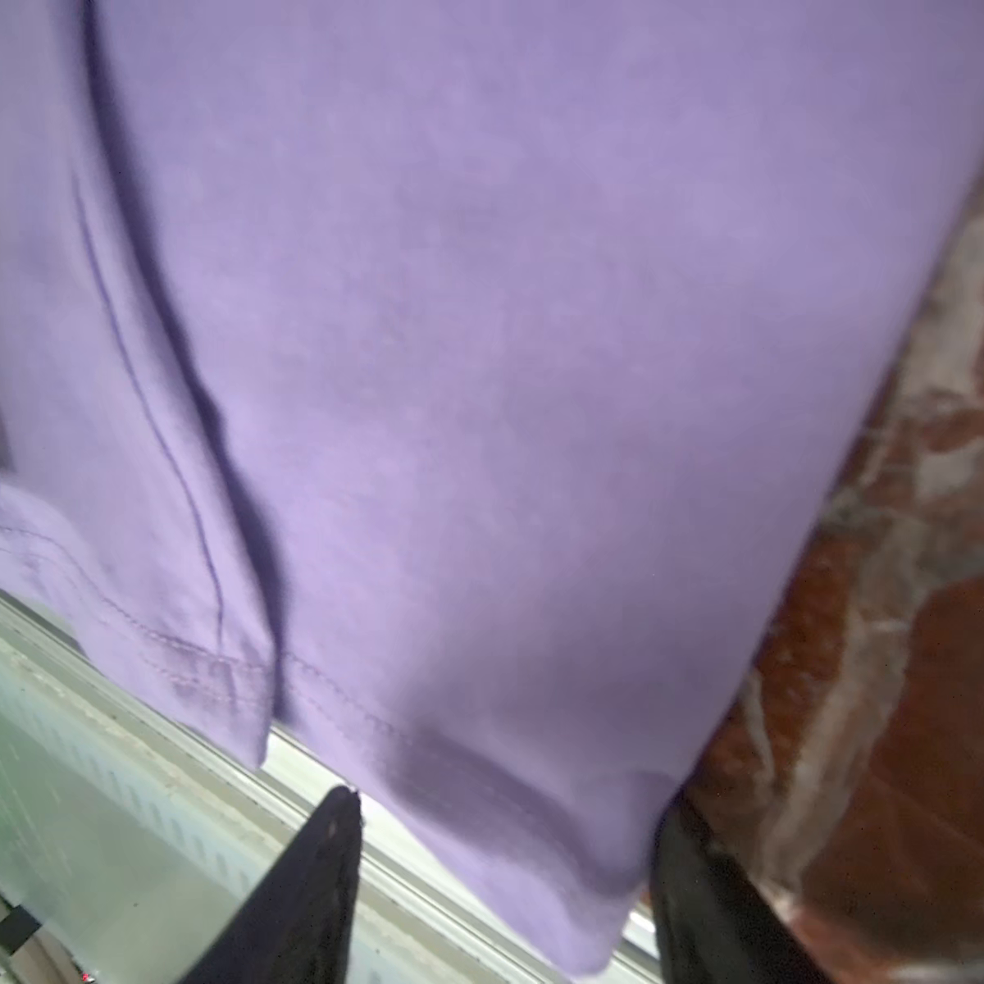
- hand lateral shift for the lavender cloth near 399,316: 1 cm left
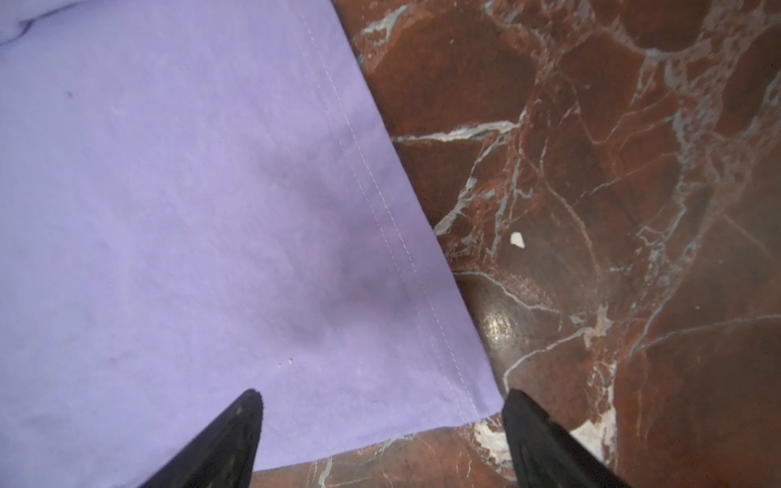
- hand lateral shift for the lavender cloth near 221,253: 8 cm left
